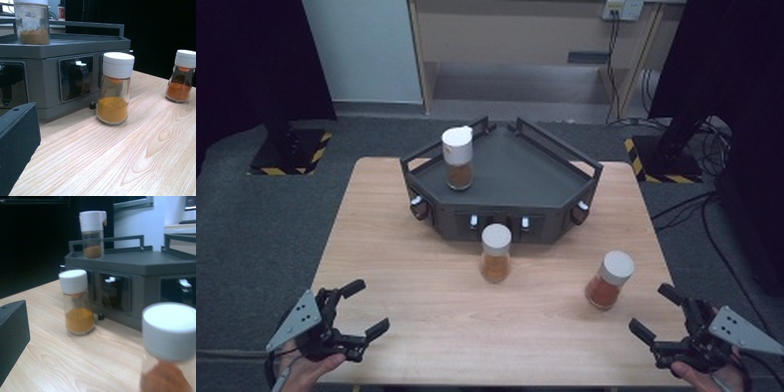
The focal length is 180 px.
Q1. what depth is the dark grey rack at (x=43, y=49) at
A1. Looks like 12.1 inches.

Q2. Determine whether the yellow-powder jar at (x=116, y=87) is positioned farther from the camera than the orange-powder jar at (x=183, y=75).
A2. No.

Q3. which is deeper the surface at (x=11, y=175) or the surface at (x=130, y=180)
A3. My answer is the surface at (x=130, y=180).

